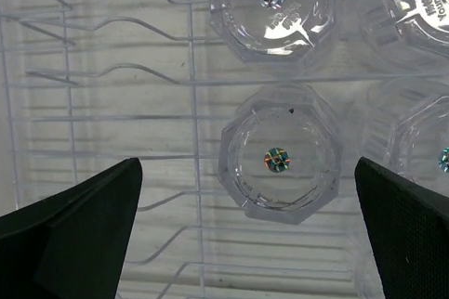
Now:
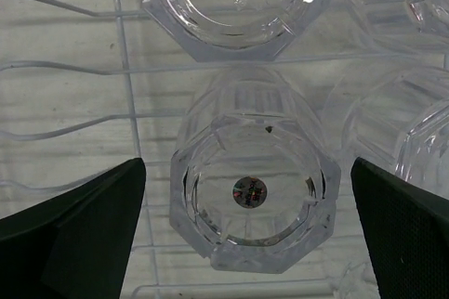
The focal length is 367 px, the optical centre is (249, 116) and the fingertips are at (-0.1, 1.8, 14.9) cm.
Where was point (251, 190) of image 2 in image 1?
[278, 158]
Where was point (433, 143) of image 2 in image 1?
[418, 128]
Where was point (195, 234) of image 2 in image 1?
[235, 189]
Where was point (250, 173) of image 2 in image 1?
[278, 145]
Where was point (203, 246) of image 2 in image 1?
[240, 198]
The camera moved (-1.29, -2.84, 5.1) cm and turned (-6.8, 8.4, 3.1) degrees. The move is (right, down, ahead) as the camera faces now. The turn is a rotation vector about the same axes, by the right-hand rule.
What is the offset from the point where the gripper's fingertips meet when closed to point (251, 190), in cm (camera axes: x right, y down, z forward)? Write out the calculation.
Same point in image 1: (278, 158)
Lens distortion: small
Without the rotation = (278, 158) rotated by (6.8, -8.4, -3.1) degrees = (225, 114)
Shift in y = 114 − 190 = -76 px
Pixels from centre = 114 − 116 = -2 px
Depth = (focal length × move down − pixels from centre × move ahead) / shift = (367 × (-2.84) − (-2) × 5.1) / (-76) = (-1042.28 − (-10.2)) / (-76) = -1032.08 / (-76) = 13.6 cm
Right of the camera = (x − centre x) × depth / focal length = (251 − 249) × 13.6 / 367 = 0.1 cm
Down from the camera = (y − centre y) × depth / focal length = (190 − 116) × 13.6 / 367 = 2.7 cm
From the fingertips = (right, down, depth) − fingertips = (0.1, 2.7, 13.6) − (-0.1, 1.8, 14.9) = (0.2, 0.9, -1.3) cm
Between the fingers? yes
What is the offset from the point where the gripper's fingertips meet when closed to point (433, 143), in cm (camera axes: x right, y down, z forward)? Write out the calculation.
Same point in image 1: (418, 128)
Lens distortion: small
Without the rotation = (418, 128) rotated by (6.8, -8.4, -3.1) degrees = (356, 78)
Shift in x = 356 − 433 = -77 px
Pixels from centre = 356 − 249 = 107 px
Depth = (focal length × move right − pixels from centre × move ahead) / shift = (367 × (-1.29) − 107 × 5.1) / (-77) = (-473.43 − 545.7) / (-77) = -1019.13 / (-77) = 13.2 cm
Right of the camera = (x − centre x) × depth / focal length = (433 − 249) × 13.2 / 367 = 6.6 cm
Down from the camera = (y − centre y) × depth / focal length = (143 − 116) × 13.2 / 367 = 1.0 cm
From the fingertips = (right, down, depth) − fingertips = (6.6, 1.0, 13.2) − (-0.1, 1.8, 14.9) = (6.7, -0.8, -1.7) cm
Between the fingers? no
